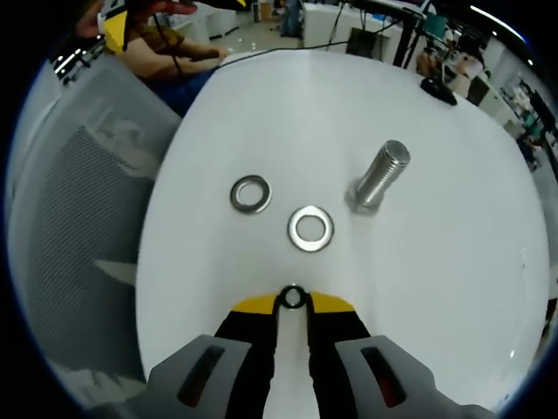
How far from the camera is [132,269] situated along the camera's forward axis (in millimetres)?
236

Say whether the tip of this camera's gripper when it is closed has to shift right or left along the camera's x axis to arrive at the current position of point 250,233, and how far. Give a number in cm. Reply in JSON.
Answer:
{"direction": "left", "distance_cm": 3.1}

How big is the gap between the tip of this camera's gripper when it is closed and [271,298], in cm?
3.2

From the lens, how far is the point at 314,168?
0.526 ft

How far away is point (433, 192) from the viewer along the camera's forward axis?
0.487 ft

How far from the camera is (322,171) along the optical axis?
15.9 centimetres

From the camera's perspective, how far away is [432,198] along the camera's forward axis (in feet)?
0.478

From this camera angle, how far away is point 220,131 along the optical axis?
0.185 m

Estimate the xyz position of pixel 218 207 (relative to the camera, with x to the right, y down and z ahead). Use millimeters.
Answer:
(-57, -5, 150)

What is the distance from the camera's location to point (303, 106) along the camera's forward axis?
0.195 m

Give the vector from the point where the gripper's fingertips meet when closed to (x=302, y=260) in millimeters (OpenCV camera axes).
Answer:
(9, -28, 6)

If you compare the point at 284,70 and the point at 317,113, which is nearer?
the point at 317,113

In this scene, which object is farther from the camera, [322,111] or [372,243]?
[322,111]

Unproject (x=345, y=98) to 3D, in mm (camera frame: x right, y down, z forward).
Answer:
(80, -154, 203)

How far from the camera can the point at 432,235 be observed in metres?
0.132

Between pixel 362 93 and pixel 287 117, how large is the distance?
5.06 inches

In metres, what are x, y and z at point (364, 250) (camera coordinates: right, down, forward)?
(0.061, 0.028, 0.132)

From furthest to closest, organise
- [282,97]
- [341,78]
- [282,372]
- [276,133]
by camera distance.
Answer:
[341,78] > [282,97] > [276,133] > [282,372]

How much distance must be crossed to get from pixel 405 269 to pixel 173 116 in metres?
0.315

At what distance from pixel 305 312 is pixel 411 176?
0.161 metres

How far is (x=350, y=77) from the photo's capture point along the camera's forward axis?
23.0 cm

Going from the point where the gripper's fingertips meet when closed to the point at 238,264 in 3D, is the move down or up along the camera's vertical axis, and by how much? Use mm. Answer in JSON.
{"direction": "up", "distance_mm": 24}

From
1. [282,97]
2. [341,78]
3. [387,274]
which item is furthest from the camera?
[341,78]

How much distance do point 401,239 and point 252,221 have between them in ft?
0.410

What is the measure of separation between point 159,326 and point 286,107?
264mm

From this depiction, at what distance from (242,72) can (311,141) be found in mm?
209

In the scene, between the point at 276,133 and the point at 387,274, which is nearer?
the point at 387,274
